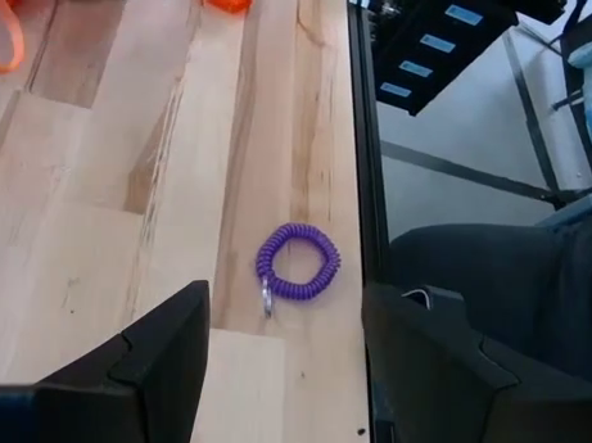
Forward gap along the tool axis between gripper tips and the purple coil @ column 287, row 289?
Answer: approx. 0.115 meters
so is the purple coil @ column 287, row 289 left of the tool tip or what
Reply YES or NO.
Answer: NO
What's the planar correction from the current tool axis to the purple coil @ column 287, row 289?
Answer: right by 0.011 meters, then down by 0.054 meters
